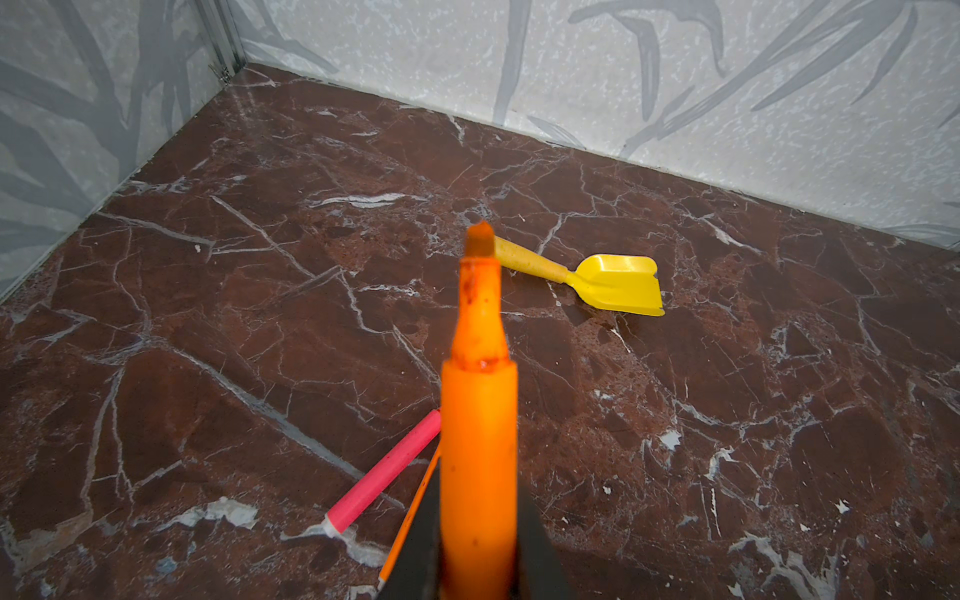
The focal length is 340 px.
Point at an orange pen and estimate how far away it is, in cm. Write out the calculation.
Location: (478, 380)
Edge pixels: (441, 410), (517, 410)
Apparent size = 517 - 441 = 76 px
Actual size ≈ 1.4 cm
Depth = focal length × actual size / apparent size = 340 × 1.4 / 76 = 6.3 cm
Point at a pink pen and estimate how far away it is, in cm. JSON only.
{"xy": [341, 515], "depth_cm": 21.5}
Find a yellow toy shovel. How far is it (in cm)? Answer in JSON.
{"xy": [615, 282], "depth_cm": 35.3}
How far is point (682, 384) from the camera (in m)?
0.327
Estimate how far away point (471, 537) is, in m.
0.062
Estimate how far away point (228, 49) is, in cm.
45.4
